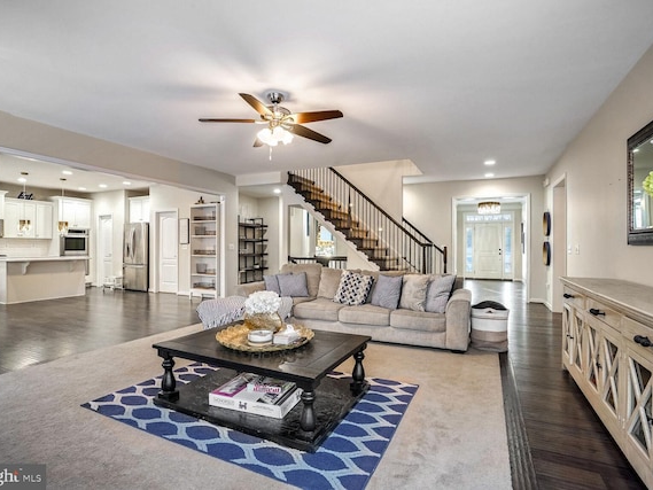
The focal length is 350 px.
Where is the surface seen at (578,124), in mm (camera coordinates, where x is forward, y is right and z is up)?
(4148, 3033, 1445)

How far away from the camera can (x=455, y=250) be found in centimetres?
818

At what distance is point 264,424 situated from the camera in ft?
7.29

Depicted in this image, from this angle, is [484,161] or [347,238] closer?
[484,161]

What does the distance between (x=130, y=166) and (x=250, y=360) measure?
4.41 meters

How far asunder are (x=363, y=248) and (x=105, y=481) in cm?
575

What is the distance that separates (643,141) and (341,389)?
292 cm

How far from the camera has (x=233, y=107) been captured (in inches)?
148

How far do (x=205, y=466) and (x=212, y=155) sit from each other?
4.91 metres

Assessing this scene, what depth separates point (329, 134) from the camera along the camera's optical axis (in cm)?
464

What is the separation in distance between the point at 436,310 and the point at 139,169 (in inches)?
191

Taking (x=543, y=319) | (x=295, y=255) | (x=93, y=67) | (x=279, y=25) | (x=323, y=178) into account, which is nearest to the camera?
(x=279, y=25)

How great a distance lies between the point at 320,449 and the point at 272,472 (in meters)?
0.32

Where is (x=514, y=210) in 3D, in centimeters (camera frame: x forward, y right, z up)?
(1182, 642, 117)

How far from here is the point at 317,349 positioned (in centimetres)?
256

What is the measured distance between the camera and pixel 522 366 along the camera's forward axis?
3.43m

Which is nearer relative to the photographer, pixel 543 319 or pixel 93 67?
pixel 93 67

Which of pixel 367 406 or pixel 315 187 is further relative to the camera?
pixel 315 187

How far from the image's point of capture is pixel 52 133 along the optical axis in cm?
445

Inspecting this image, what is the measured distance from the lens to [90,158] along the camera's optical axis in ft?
15.9

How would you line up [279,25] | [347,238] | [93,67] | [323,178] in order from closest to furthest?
[279,25] → [93,67] → [347,238] → [323,178]

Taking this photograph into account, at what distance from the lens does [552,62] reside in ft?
9.01

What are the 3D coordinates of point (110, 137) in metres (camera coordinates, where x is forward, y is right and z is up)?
(4.84, -2.93, 1.47)
